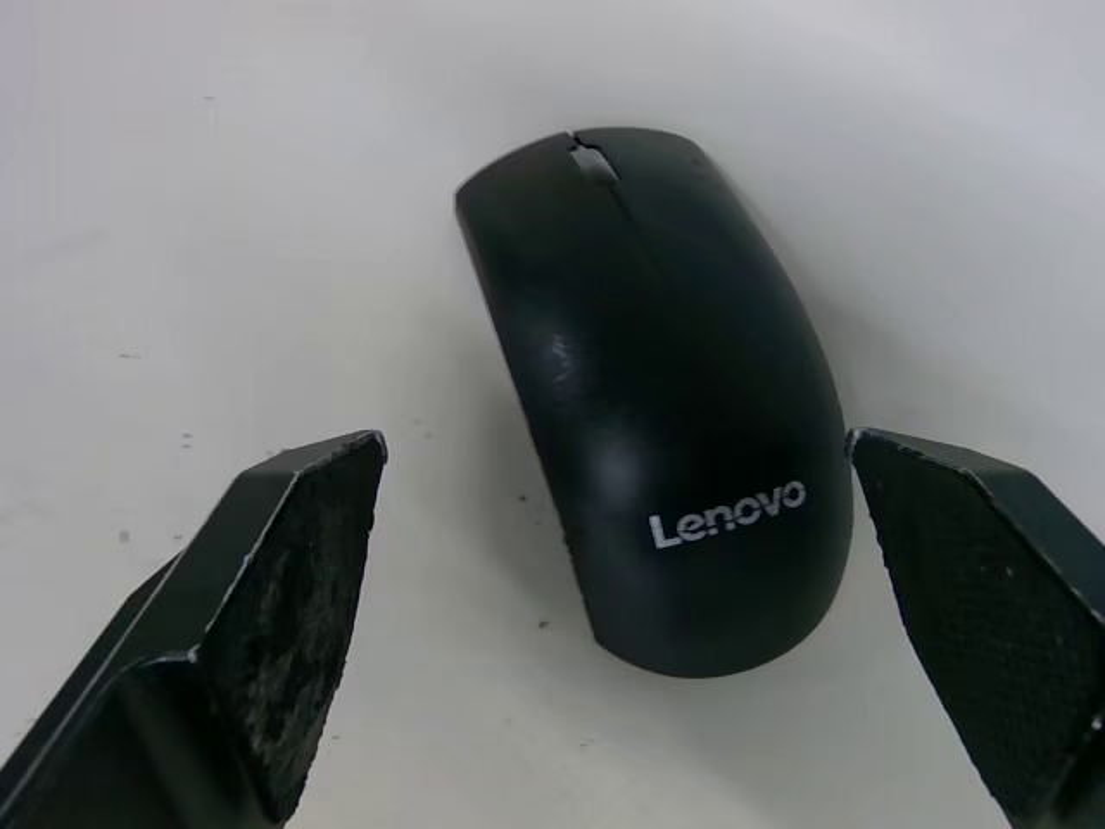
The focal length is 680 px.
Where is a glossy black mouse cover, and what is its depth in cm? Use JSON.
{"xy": [665, 358], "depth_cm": 11.2}
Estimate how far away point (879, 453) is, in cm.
9.8
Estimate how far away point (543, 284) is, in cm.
12.2
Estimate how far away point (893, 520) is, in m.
0.091
